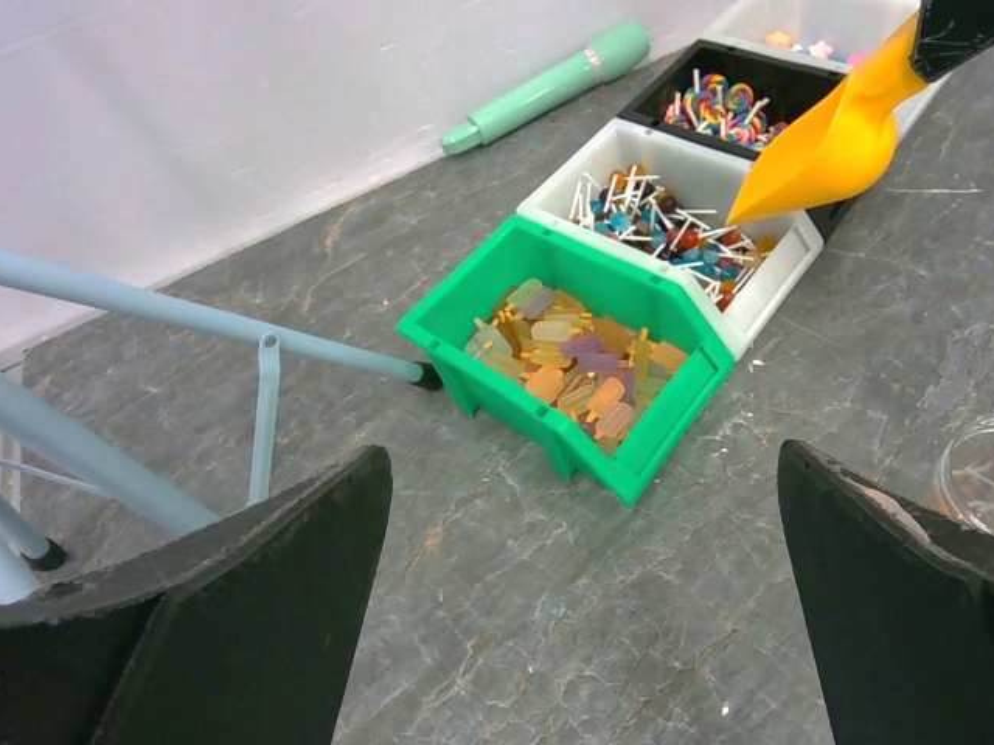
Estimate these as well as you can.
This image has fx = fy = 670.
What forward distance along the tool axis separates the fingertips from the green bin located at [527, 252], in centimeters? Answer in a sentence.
Along the tool axis, the green bin located at [527, 252] sits beyond the tool tip by 29.2 centimeters.
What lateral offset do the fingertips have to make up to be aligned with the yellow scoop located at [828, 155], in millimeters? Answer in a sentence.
To be in line with the yellow scoop located at [828, 155], the fingertips should slide 118 millimeters to the right.
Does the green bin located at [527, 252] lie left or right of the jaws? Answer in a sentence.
In the photo, the green bin located at [527, 252] is found to the left of the gripper.
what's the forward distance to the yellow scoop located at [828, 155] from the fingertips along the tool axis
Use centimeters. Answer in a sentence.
In the gripper's forward direction, the gap from the tips to the yellow scoop located at [828, 155] measures 20.5 centimeters.
